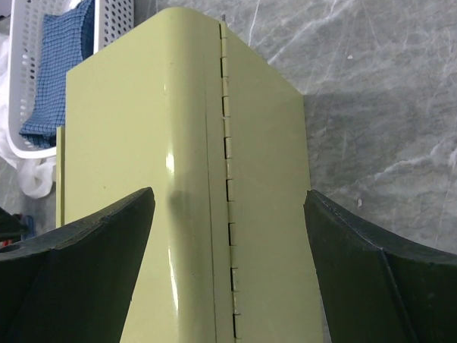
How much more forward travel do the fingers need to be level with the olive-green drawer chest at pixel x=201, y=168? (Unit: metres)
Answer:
0.018 metres.
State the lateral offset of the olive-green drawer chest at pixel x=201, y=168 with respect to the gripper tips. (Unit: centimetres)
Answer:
Left 1.4 centimetres.
